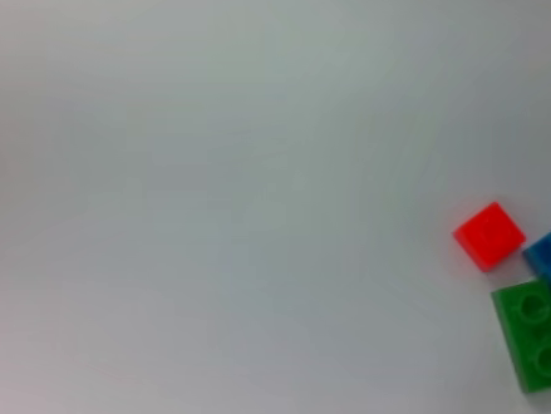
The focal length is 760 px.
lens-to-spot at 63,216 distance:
25.0 centimeters
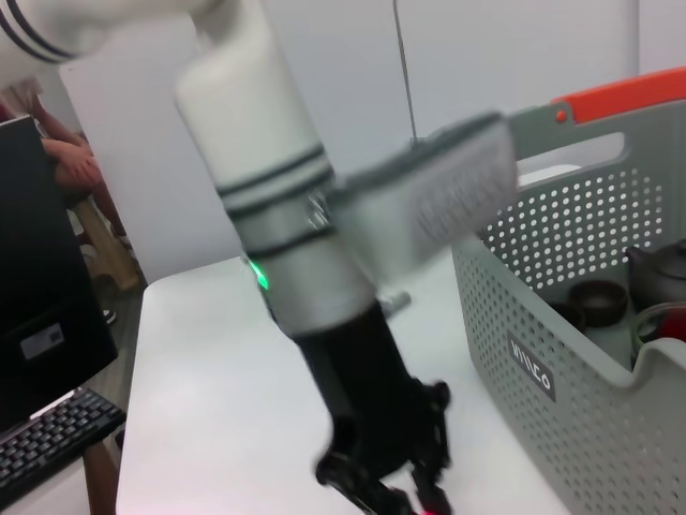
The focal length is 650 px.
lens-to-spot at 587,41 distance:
83.6 centimeters
